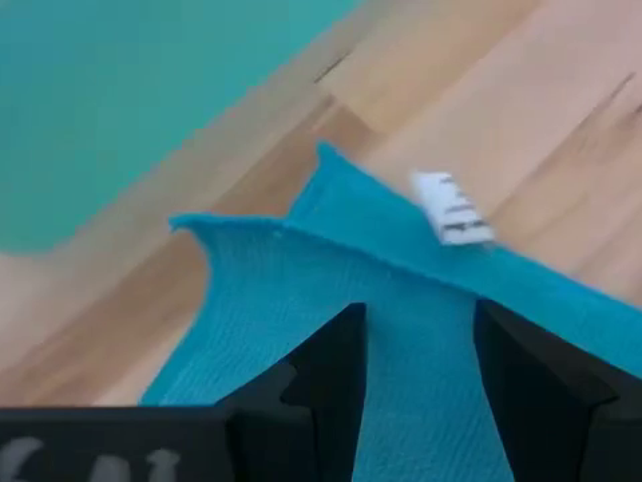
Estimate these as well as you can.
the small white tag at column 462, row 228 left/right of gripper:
right
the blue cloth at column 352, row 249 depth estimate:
5.3 inches
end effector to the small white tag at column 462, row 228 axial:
1.2 inches
